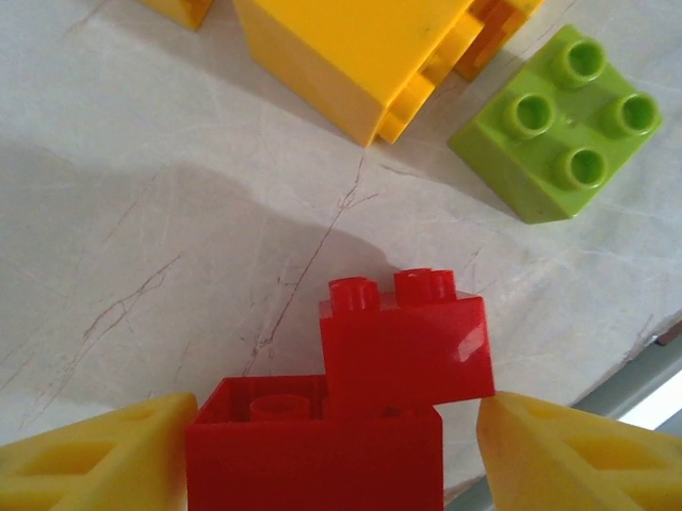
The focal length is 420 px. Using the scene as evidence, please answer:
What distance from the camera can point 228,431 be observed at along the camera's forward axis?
7.5cm

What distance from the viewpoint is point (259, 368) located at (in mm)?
107

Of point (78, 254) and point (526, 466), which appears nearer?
point (526, 466)

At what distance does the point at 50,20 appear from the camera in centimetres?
10.5

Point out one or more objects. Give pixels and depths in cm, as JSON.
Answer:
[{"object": "marbled table", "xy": [139, 213], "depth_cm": 10.6}, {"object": "yellow brick", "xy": [351, 52], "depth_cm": 7.7}, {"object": "lime green brick", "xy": [559, 124], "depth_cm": 9.1}]

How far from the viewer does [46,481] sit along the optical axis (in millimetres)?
58

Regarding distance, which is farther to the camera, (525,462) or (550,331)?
(550,331)

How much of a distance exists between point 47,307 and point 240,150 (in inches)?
2.48

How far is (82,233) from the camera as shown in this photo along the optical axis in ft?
0.34

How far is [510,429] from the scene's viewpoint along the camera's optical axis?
0.08 metres

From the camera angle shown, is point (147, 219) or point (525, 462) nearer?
point (525, 462)

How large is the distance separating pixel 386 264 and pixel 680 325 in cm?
8.3

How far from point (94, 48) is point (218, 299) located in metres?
0.07

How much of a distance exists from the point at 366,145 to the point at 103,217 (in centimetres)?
6.9

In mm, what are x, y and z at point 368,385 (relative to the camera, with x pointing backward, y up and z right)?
(-76, -24, 6)

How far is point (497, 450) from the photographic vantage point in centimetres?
8.6

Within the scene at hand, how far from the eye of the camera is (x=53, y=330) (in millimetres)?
105

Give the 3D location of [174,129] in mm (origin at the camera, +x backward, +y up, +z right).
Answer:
(-106, 33, -41)
